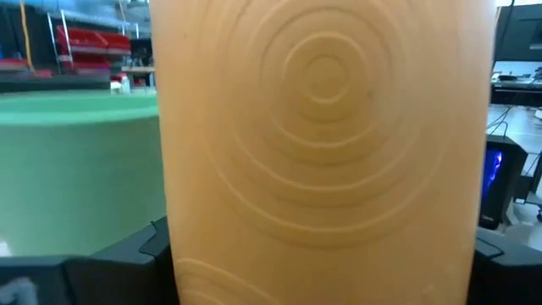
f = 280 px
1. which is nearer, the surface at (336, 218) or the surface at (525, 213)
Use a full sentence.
For the surface at (336, 218) versus the surface at (525, 213), closer to the camera is the surface at (336, 218).
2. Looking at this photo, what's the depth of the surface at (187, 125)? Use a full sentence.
From the viewpoint of this photo, the surface at (187, 125) is 5.5cm away.
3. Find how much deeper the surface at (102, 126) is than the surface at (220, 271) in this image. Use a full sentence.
The range offset of the surface at (102, 126) beyond the surface at (220, 271) is 3.4cm.
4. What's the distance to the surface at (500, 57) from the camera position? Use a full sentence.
In camera coordinates, the surface at (500, 57) has a depth of 196.7cm.
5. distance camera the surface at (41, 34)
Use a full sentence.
Relative to the camera, the surface at (41, 34) sits at a depth of 339.9cm.
